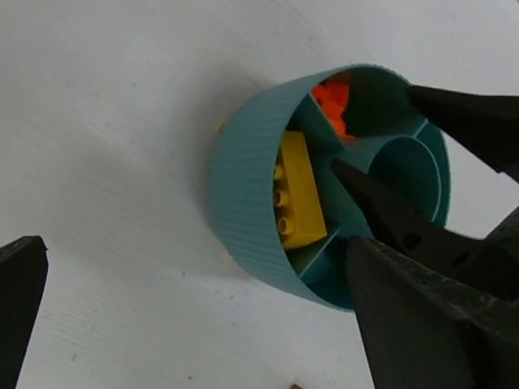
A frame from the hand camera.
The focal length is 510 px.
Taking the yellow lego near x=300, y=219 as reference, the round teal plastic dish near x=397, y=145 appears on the right side in the photo.
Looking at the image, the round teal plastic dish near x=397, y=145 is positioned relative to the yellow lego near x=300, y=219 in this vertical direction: up.
